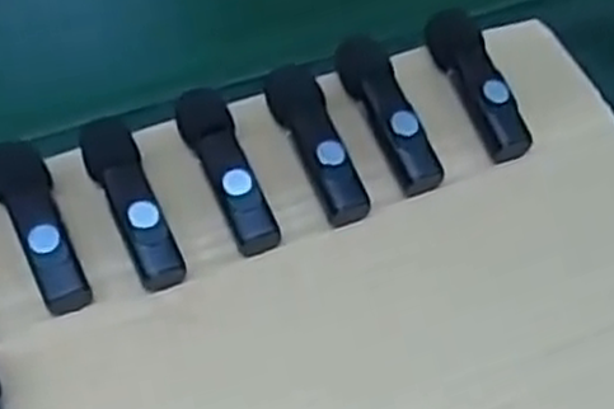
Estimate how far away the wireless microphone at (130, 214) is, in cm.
33.2
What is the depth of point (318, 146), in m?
0.338
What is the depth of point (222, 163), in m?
0.332
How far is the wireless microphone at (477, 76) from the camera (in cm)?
36.0
